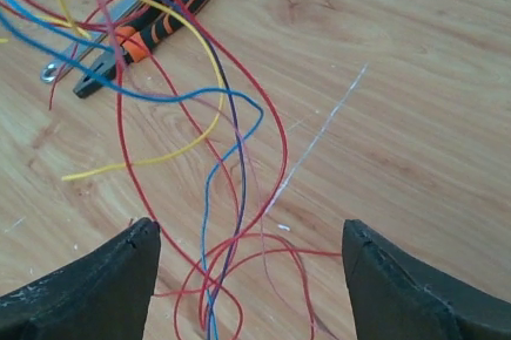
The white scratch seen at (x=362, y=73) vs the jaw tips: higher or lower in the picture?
higher
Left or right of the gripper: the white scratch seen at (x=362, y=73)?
right
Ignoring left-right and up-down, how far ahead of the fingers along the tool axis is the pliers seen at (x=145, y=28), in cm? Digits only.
33.8
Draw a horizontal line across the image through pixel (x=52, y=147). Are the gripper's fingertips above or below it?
below
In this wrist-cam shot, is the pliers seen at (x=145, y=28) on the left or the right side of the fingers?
left
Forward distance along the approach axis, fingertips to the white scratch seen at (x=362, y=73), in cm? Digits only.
24.2
